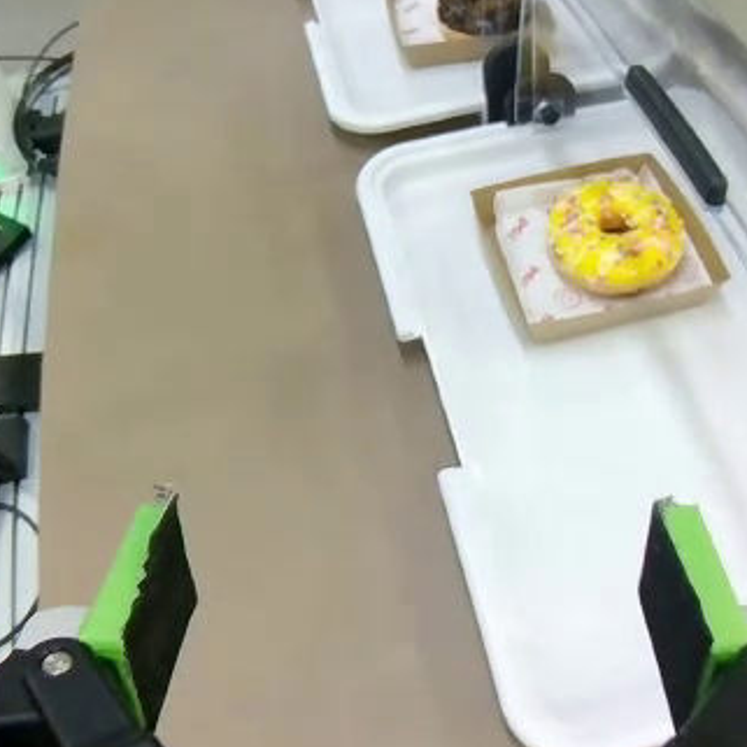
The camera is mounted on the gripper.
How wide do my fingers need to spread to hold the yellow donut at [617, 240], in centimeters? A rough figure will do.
9 centimeters
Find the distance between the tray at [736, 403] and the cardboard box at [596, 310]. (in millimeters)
112 millimeters
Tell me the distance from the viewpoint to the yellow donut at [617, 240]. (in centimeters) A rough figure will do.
55 centimeters
